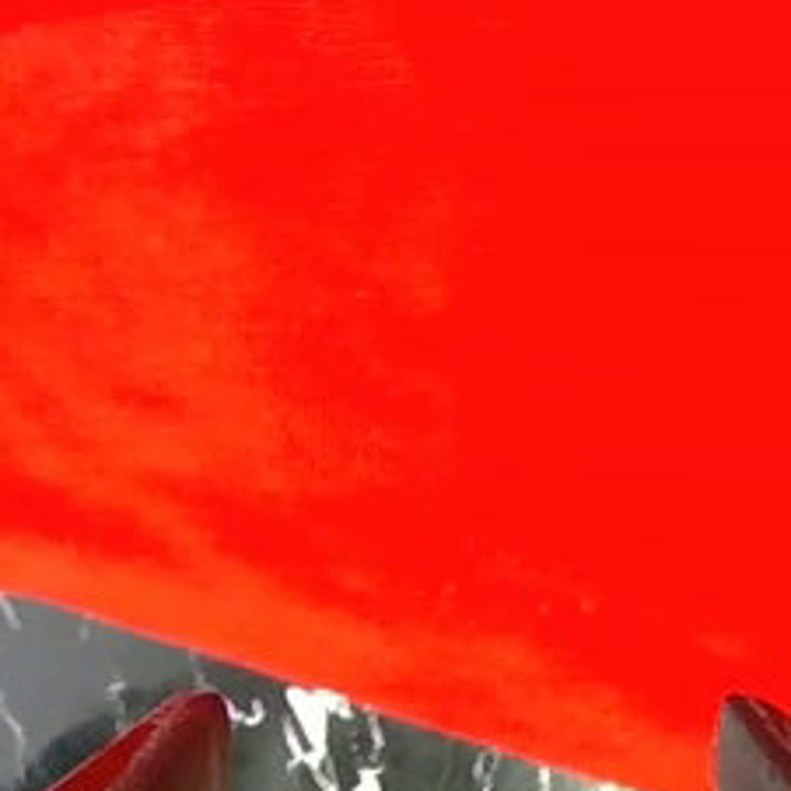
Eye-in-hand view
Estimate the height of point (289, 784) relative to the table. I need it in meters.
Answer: 0.000 m
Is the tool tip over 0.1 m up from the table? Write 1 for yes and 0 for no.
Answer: 0
